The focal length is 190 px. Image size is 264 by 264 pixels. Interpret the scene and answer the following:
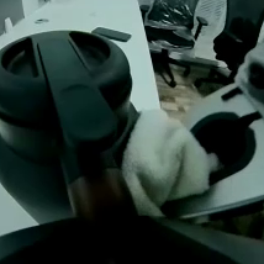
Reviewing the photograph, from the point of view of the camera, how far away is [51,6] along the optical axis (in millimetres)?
912

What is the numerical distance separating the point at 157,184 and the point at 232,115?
77mm

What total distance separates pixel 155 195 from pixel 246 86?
101mm

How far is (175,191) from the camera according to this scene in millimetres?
111

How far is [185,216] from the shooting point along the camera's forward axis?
11.3cm

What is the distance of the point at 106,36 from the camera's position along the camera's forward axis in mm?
650

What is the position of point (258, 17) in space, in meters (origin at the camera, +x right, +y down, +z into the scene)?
(1.297, -1.128, 1.531)

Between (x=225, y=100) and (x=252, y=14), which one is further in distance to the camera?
(x=252, y=14)

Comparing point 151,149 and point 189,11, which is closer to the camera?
point 151,149

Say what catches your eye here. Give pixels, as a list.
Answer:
- kettle [52, 77]

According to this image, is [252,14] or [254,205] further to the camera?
[252,14]

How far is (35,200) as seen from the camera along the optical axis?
9.8 cm

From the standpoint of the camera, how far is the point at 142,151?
10.5cm

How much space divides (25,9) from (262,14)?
2084 millimetres

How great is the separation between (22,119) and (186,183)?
0.312 feet

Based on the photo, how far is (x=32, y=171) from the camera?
0.090 m

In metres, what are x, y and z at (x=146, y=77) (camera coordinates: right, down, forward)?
(0.041, -0.152, 0.503)

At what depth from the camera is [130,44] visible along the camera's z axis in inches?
24.95
